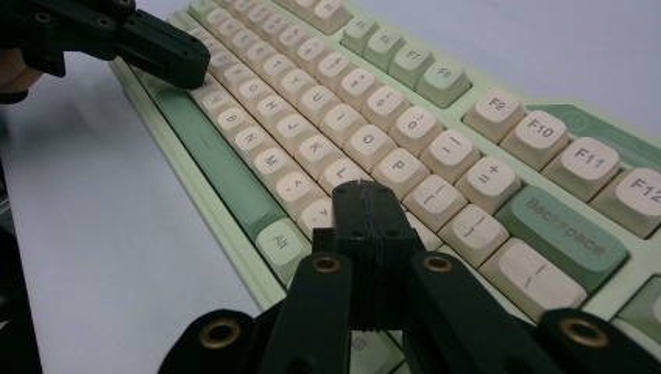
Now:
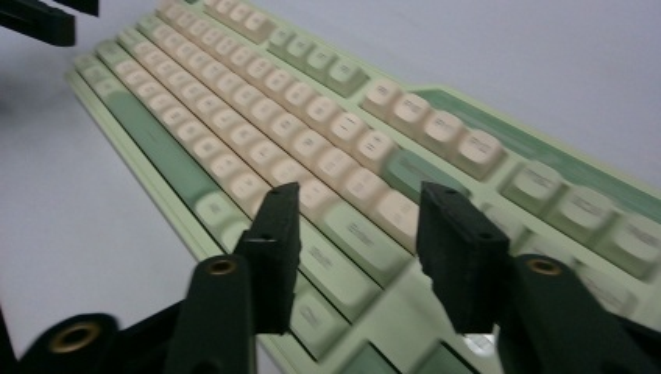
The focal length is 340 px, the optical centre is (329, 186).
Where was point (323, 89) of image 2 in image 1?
[414, 96]
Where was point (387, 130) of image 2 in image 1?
[502, 155]
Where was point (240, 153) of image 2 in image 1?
[312, 172]
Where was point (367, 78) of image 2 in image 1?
[470, 86]
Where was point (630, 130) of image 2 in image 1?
out of view
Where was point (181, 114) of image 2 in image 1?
[239, 117]
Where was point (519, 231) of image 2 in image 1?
out of view
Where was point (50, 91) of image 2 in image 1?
[95, 78]
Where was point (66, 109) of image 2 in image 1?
[110, 100]
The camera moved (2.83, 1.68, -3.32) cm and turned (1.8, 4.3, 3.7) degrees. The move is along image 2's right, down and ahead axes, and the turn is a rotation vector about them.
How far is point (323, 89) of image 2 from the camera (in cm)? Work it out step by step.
Match in image 1: (414, 96)
Lens distortion: small
Without the rotation = (414, 96) rotated by (-1.8, -4.3, -3.7) degrees = (381, 104)
Parallax in x = 381 - 323 = 58 px
Pixels from centre = 381 - 329 = 52 px
Depth = (focal length * move right - pixels from centre * move ahead) / parallax = (340 * 2.83 - 52 * (-3.32)) / 58 = (962.2 - (-172.64)) / 58 = 1134.84 / 58 = 19.6 cm
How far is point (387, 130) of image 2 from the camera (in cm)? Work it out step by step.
Match in image 1: (502, 155)
Lens distortion: small
Without the rotation = (502, 155) rotated by (-1.8, -4.3, -3.7) degrees = (469, 157)
Parallax in x = 469 - 387 = 82 px
Pixels from centre = 469 - 329 = 140 px
Depth = (focal length * move right - pixels from centre * move ahead) / parallax = (340 * 2.83 - 140 * (-3.32)) / 82 = (962.2 - (-464.8)) / 82 = 1427 / 82 = 17.4 cm
